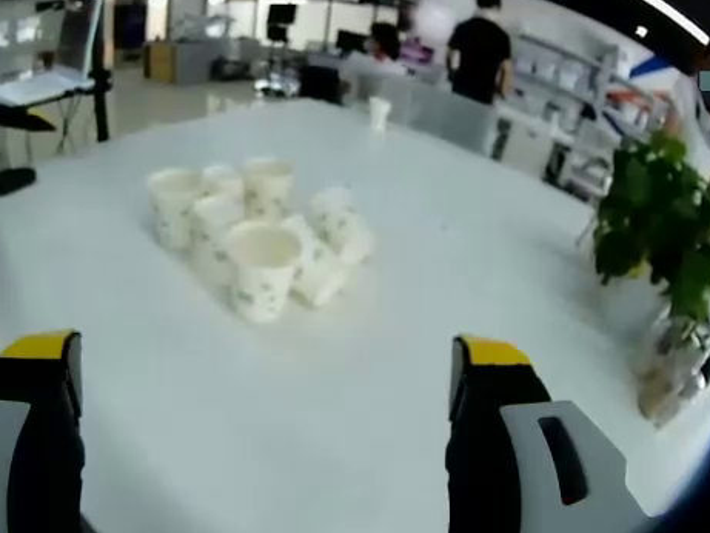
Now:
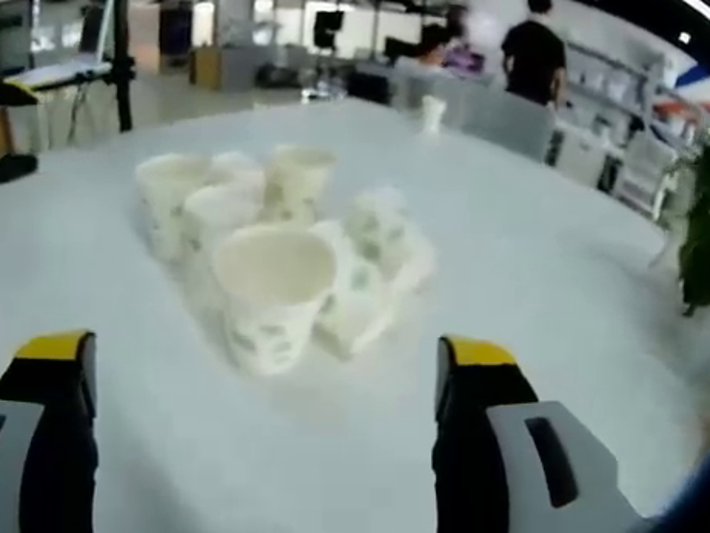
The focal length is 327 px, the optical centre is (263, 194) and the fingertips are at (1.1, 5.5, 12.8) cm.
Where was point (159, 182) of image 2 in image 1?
[168, 194]
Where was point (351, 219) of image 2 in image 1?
[310, 215]
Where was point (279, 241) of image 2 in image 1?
[263, 233]
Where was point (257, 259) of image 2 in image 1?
[248, 245]
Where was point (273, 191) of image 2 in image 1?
[250, 195]
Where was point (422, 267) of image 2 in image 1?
[362, 247]
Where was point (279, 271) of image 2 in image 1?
[263, 252]
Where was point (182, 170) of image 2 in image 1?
[184, 183]
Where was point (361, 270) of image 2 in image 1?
[318, 249]
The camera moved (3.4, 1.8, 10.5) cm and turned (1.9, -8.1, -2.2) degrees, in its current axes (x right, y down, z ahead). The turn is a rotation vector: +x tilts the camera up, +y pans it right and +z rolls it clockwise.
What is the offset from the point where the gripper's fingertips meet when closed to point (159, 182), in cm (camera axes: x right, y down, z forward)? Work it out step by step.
Match in image 1: (168, 194)
Lens distortion: small
Corrected for the turn = (168, 194) rotated by (-1.9, 8.1, 2.2) degrees = (216, 202)
Shift in x = 216 − 159 = 57 px
Pixels from centre = 216 − 263 = -47 px
Depth = (focal length × move right − pixels from centre × move ahead) ÷ shift = (327 × 3.4 − (-47) × 10.5) ÷ 57 = (1111.8 − (-493.5)) ÷ 57 = 1605.3 ÷ 57 = 28.2 cm
Right of the camera ≈ -9.3 cm
Down from the camera ≈ -1.1 cm
Offset = (right, down, depth) − fingertips = (-9.3, -1.1, 28.2) − (1.1, 5.5, 12.8) = (-10.4, -6.6, 15.4) cm
Between the fingers? no
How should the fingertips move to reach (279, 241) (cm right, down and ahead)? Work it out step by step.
Match in image 1: (263, 233)
Lens distortion: small
Corrected for the turn = (263, 233) rotated by (-1.9, 8.1, 2.2) degrees = (308, 245)
Shift in x = 308 − 279 = 29 px
Pixels from centre = 308 − 263 = 45 px
Depth = (focal length × move right − pixels from centre × move ahead) ÷ shift = (327 × 3.4 − 45 × 10.5) ÷ 29 = (1111.8 − 472.5) ÷ 29 = 639.3 ÷ 29 = 22.0 cm
Right of the camera = (x − centre x) × depth ÷ focal length = (279 − 263) × 22.0 ÷ 327 = 1.1 cm
Down from the camera = (y − centre y) × depth ÷ focal length = (241 − 194) × 22.0 ÷ 327 = 3.2 cm
Offset = (right, down, depth) − fingertips = (1.1, 3.2, 22.0) − (1.1, 5.5, 12.8) = (0.0, -2.3, 9.2) cm
Between the fingers? no
